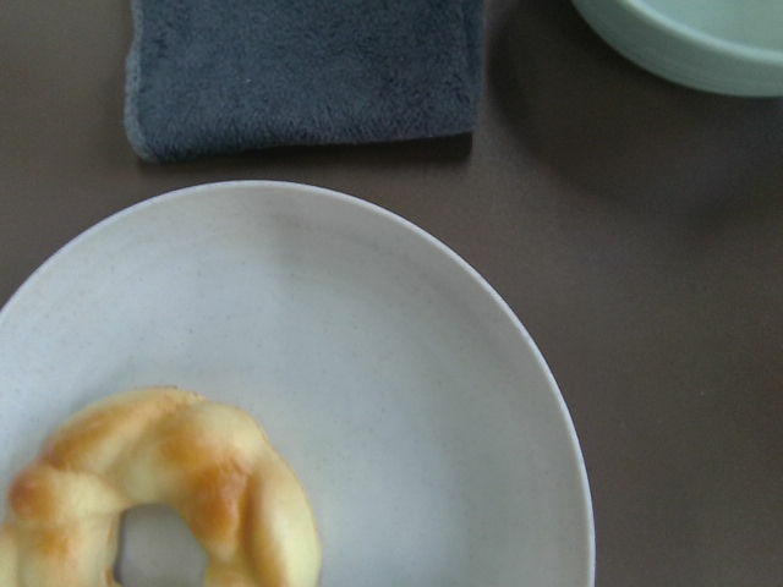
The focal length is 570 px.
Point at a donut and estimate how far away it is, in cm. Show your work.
Location: (178, 449)
Edges: (11, 486), (301, 486)
Size in pixels = 301 - 11 = 290 px
Physical size ≈ 9.1 cm
Distance from the camera = focal length × physical size / size in pixels = 570 × 9.1 / 290 = 17.9 cm
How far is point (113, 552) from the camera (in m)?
0.179
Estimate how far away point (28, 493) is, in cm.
17.3
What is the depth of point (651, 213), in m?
0.184
